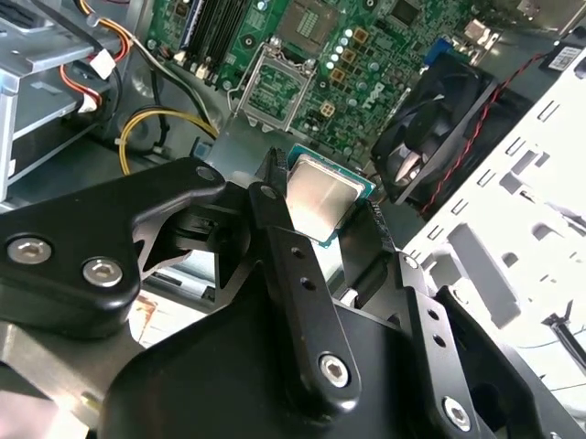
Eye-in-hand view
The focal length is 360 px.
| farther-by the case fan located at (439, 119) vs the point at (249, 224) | 0.132m. |
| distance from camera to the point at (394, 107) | 0.340m. |
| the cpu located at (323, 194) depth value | 0.147m. |
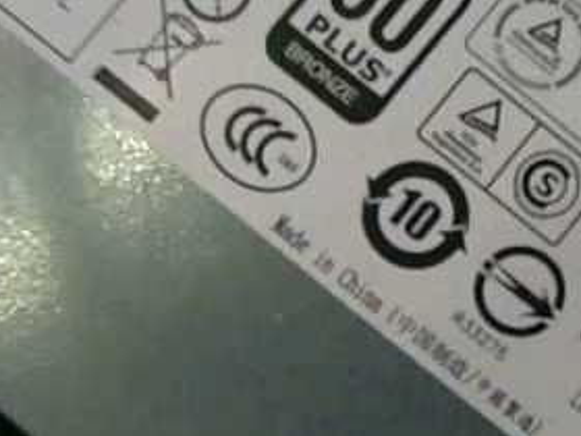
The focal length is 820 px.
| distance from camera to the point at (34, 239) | 0.055m. |
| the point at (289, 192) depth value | 0.054m. |
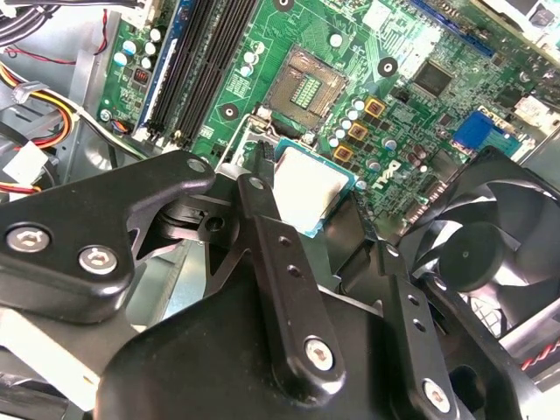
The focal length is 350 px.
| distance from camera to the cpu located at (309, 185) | 0.150m. |
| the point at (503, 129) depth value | 0.220m. |
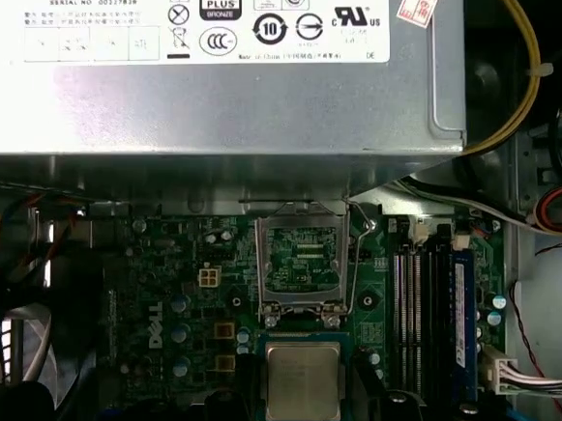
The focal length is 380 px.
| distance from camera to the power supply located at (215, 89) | 0.080m. |
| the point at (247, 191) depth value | 0.172m. |
